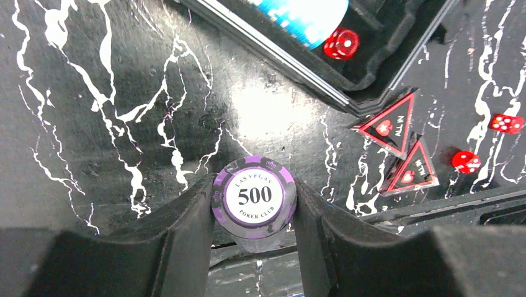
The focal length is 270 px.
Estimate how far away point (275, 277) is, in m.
0.29
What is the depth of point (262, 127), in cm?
21.9
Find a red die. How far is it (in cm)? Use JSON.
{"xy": [466, 160], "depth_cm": 27.9}
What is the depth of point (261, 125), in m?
0.22
